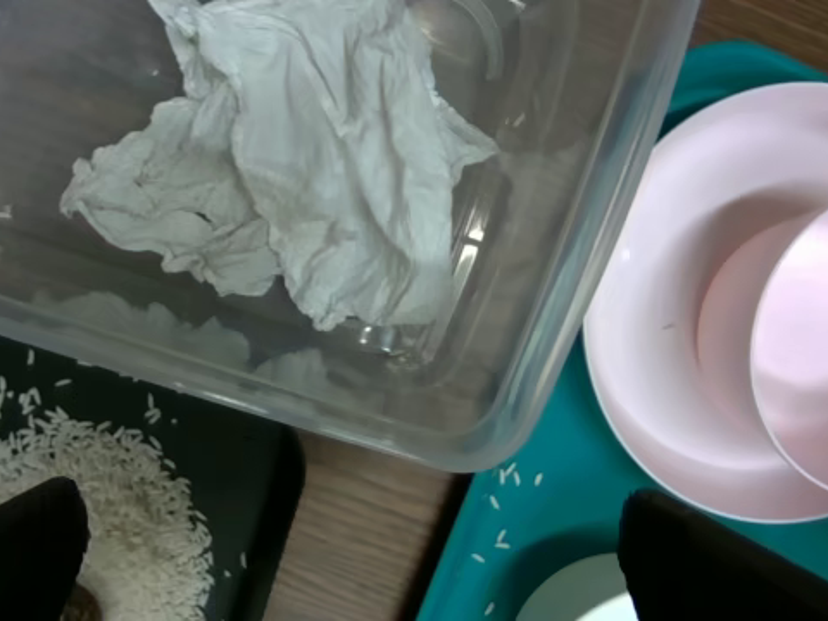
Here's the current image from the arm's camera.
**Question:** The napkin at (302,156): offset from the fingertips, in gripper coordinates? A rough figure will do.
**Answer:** It's 2 cm to the left, 3 cm up and 14 cm forward in the gripper's frame.

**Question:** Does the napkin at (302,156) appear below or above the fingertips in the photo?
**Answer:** The napkin at (302,156) appears above the fingertips in the photo.

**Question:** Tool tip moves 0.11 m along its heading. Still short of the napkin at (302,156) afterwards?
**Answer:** Yes.

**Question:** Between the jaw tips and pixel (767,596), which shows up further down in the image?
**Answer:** Pixel (767,596) is further down in the image.

